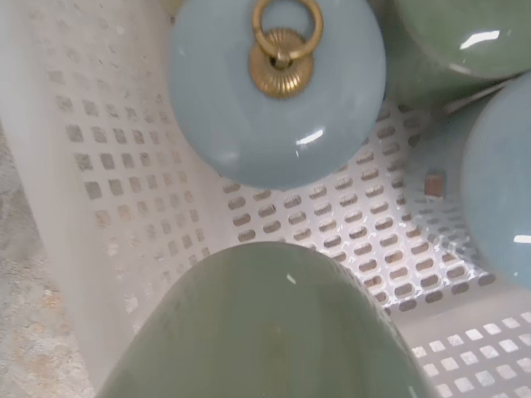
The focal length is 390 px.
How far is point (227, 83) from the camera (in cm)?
13.1
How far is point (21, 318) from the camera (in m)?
0.239
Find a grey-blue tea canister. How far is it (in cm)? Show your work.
Pixel: (276, 80)
Edge pixels: (170, 63), (384, 74)
Apparent size = sqrt((384 - 170)**2 + (74 - 63)**2) = 214 px
Physical size ~ 7.4 cm
Distance = focal length * physical size / apparent size = 390 * 7.4 / 214 = 13.5 cm
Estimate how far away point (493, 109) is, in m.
0.141
